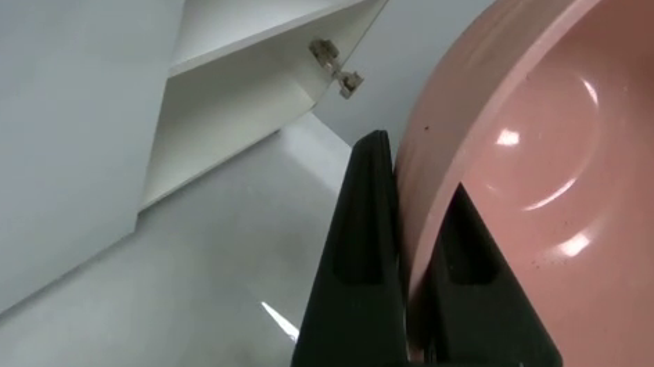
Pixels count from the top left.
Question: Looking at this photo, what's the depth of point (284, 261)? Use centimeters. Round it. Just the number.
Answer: 79

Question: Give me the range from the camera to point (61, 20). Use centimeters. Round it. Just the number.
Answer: 23

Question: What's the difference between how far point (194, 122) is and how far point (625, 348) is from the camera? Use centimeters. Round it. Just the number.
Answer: 53

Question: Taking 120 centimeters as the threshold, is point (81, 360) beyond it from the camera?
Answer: No.

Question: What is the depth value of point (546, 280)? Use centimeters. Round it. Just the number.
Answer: 17

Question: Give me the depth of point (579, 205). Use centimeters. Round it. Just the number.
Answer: 17

